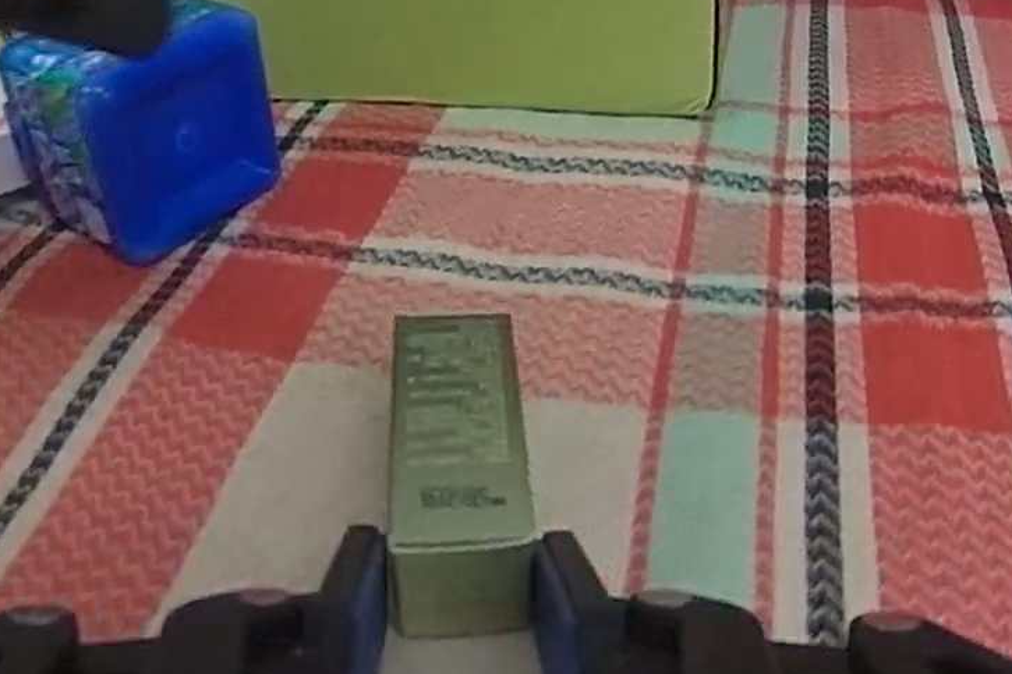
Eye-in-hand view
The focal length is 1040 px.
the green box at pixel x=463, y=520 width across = 2 cm
